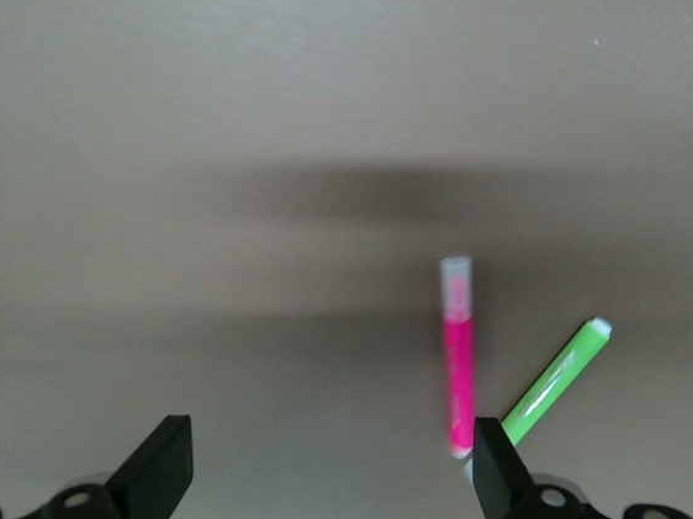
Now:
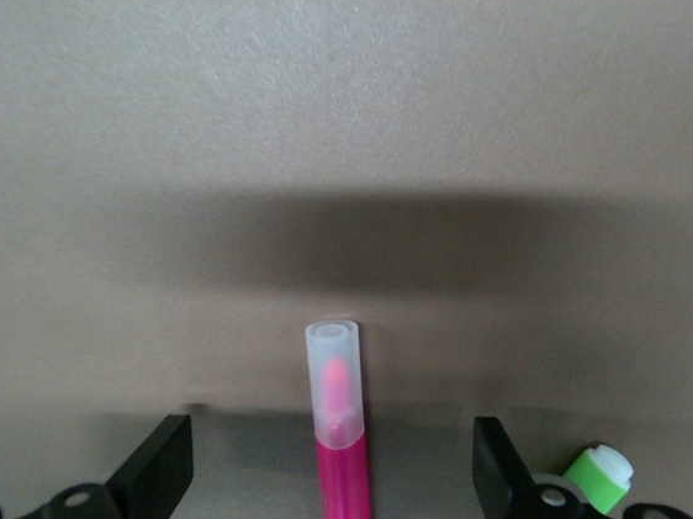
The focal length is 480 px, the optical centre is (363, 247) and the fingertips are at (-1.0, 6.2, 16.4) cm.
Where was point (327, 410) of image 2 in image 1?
[454, 302]
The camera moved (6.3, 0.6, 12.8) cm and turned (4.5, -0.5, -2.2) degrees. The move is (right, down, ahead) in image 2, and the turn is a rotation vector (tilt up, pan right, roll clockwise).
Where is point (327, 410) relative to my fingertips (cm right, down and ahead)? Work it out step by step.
In image 1: (454, 302)
Lens distortion: small
Corrected for the turn = (454, 302) rotated by (-4.5, 0.5, 2.2) degrees = (457, 344)
Parallax in x = 457 − 327 = 130 px
Pixels from centre = 457 − 363 = 94 px
Depth = (focal length × move right − pixels from centre × move ahead) ÷ parallax = (480 × 6.3 − 94 × 12.8) ÷ 130 = (3024 − 1203.2) ÷ 130 = 1820.8 ÷ 130 = 14.0 cm
Right of the camera = (x − centre x) × depth ÷ focal length = (327 − 363) × 14.0 ÷ 480 = -1.1 cm
Down from the camera = (y − centre y) × depth ÷ focal length = (410 − 247) × 14.0 ÷ 480 = 4.8 cm
From the fingertips = (right, down, depth) − fingertips = (-1.1, 4.8, 14.0) − (-1.0, 6.2, 16.4) = (-0.1, -1.4, -2.4) cm
Would closing now pinch that exact spot? maybe
